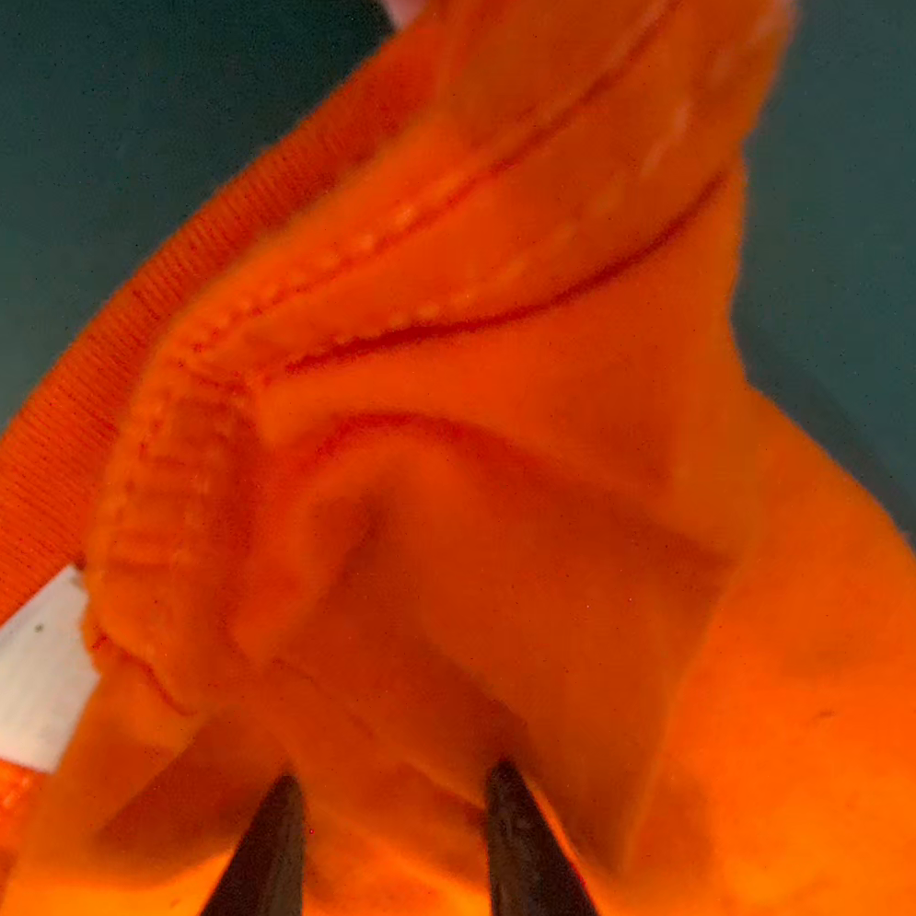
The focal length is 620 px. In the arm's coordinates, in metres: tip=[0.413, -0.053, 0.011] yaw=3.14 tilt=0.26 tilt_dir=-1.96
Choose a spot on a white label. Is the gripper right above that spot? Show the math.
White label: pixel (7, 705)
Where the gripper would land: (389, 765)
Error right in the picture ≈ -0.053 m
Error up in the picture ≈ 0.015 m
Picture right, in the arm's axes = (cos(yaw), sin(yaw)) = (cos(3.14), sin(3.14)) = (-1.000, 0.002)
Picture up, in the arm's axes = (-sin(yaw), cos(yaw)) = (-0.002, -1.000)
Move = error right × picture right + error up × picture up = -0.053 × (-1.000, 0.002) + 0.015 × (-0.002, -1.000) = (0.053, -0.015) m
Goal = tip + move = (0.413, -0.053) + (0.053, -0.015) = (0.466, -0.068) m
Length of the move = √(0.053² + (-0.015)²) = 0.055 m
Lined up (within 0.02 m)? 0.055 ≥ 0.02, so no
